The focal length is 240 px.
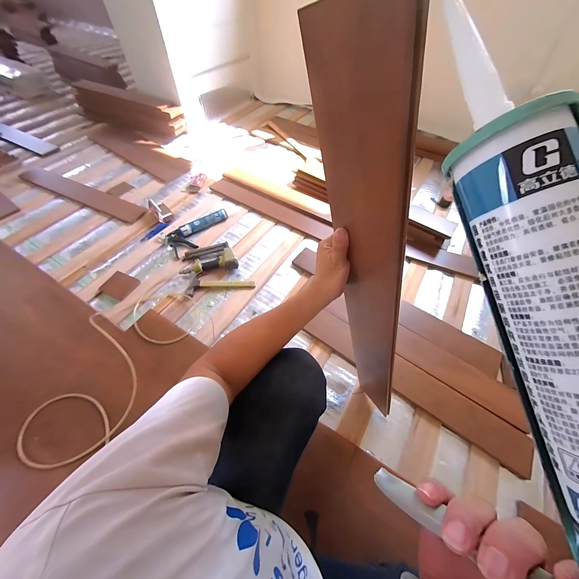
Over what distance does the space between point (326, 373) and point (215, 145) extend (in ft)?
6.382

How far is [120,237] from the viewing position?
1328 millimetres

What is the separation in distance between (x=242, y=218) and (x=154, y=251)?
1.636ft

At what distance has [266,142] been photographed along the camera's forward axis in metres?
2.003

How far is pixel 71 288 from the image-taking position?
1101 mm

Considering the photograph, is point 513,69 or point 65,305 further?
point 513,69

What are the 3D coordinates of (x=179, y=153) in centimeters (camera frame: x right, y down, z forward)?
(-81.5, -100.3, 180.6)

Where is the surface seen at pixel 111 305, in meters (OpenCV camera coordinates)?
(-0.779, 0.069, 1.070)

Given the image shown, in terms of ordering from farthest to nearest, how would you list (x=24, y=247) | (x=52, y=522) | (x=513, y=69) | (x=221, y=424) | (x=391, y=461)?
1. (x=513, y=69)
2. (x=24, y=247)
3. (x=391, y=461)
4. (x=221, y=424)
5. (x=52, y=522)

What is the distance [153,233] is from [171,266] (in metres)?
0.276

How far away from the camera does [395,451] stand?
0.799 meters

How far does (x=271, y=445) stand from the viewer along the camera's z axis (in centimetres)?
40.3

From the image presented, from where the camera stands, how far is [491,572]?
0.145m

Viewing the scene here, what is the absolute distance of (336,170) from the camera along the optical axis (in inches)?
11.60

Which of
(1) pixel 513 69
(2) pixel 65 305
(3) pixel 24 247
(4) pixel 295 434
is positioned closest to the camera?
(4) pixel 295 434

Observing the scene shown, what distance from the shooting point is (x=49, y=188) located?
1593mm

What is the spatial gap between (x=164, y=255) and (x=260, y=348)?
3.439 feet

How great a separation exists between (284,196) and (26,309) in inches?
55.71

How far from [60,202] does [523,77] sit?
3.034 metres

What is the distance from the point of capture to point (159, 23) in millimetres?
1571

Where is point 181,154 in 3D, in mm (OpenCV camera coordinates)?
(-792, -992, 1795)

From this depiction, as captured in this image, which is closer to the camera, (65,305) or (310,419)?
(310,419)

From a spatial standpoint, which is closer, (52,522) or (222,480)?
(52,522)
